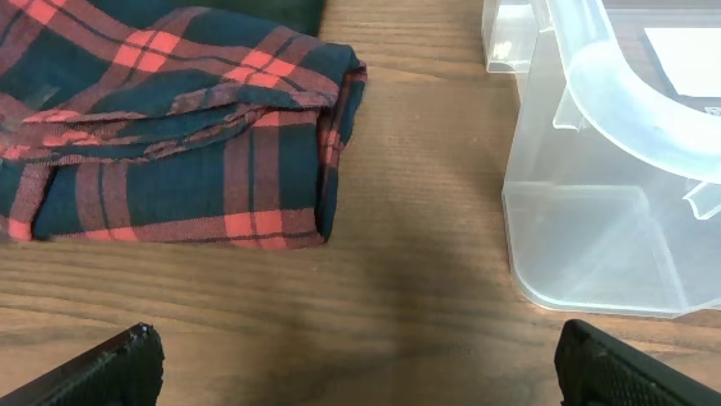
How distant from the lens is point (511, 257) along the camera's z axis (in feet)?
0.702

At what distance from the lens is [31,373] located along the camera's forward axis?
0.631 feet

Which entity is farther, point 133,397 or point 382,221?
point 382,221

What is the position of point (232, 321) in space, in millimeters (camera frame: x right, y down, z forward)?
(-63, 58, 203)

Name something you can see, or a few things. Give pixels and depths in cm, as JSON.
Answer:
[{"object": "folded red plaid shirt", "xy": [130, 133], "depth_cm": 21.1}]

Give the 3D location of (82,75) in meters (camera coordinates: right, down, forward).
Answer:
(-0.168, -0.077, 0.242)

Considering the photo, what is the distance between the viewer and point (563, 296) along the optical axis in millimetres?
200

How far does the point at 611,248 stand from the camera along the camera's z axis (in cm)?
21.2

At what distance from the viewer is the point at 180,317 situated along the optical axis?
20.5 centimetres

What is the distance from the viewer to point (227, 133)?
214 millimetres

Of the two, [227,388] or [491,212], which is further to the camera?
[491,212]

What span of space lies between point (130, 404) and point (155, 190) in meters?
0.144

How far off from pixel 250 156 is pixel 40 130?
119 mm

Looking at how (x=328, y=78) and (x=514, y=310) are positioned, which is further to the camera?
(x=328, y=78)

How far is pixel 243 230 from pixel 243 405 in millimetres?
80

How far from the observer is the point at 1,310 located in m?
0.210

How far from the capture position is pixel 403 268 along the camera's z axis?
0.215 metres

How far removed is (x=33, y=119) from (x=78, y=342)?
0.412 ft
